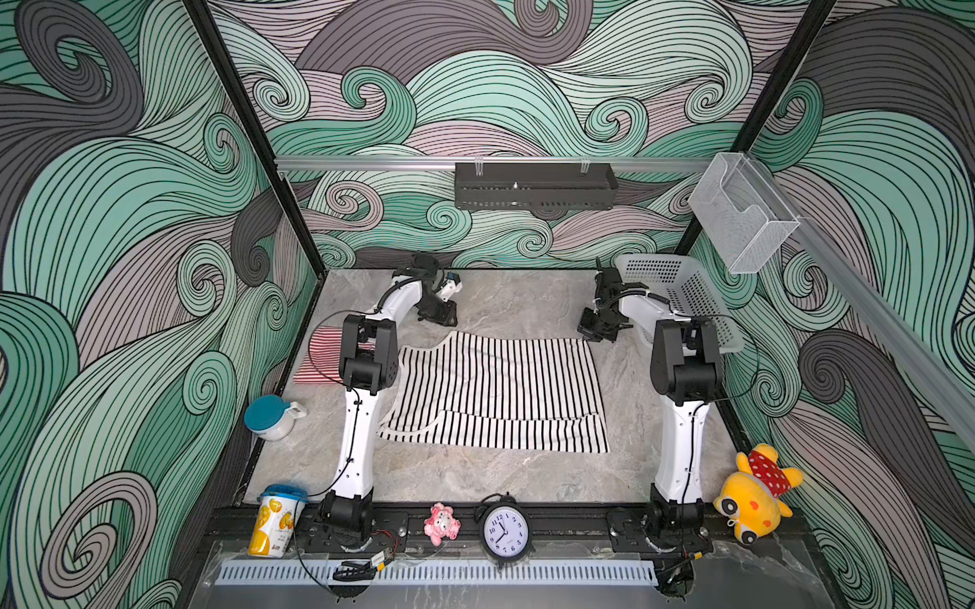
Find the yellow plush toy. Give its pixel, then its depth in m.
(749, 499), 0.720 m
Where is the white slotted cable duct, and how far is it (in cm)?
(638, 572), 70.9 cm
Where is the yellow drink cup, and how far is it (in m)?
(280, 505), 0.718 m
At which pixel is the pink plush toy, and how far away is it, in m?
(440, 523), 0.726 m
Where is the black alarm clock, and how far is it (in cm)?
(506, 530), 72.7 cm
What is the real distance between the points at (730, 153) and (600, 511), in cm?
93.0
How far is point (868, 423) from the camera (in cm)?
64.7
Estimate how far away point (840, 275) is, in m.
0.667
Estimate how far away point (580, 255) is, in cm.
123.6
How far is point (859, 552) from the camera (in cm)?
65.8
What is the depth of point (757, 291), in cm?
90.4
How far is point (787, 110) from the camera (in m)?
0.812
